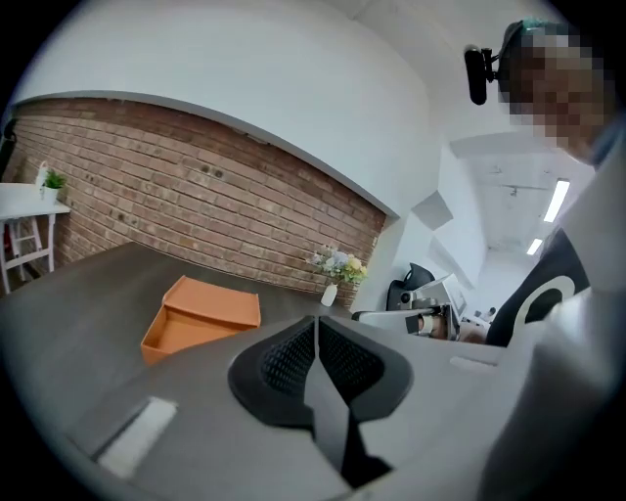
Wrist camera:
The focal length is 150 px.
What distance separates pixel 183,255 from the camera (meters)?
0.56 meters
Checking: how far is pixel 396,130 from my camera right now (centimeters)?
74 centimeters
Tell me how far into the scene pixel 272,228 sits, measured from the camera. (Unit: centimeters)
72 centimeters
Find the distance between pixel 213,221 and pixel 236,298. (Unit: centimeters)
42 centimeters
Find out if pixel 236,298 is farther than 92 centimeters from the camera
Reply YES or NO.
NO
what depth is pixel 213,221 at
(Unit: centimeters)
60 centimeters
